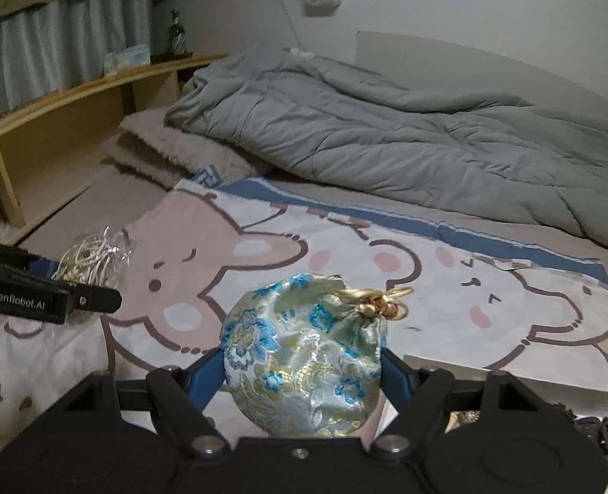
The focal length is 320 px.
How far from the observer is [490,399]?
65 millimetres

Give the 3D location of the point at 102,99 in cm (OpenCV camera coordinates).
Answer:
(-76.2, -58.4, 92.8)

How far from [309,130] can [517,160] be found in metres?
0.52

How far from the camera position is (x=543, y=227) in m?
0.60

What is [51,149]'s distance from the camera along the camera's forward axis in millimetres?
780

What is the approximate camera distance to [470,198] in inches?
25.45

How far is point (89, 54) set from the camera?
2.769ft

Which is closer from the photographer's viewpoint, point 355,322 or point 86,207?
point 355,322

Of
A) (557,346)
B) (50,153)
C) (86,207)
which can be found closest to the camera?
(557,346)

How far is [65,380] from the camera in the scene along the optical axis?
294mm

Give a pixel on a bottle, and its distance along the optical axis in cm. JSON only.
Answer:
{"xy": [176, 34], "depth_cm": 107.8}

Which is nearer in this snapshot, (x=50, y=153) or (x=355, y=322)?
(x=355, y=322)

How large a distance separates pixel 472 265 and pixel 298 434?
18.41 inches

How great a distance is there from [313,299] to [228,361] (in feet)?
0.15

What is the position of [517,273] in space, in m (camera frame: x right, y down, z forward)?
(0.368, 0.038, 0.454)

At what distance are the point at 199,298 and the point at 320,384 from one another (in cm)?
35.7

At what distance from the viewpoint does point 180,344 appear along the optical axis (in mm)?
365

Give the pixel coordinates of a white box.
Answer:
(599, 401)

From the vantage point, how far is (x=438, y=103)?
0.87 m
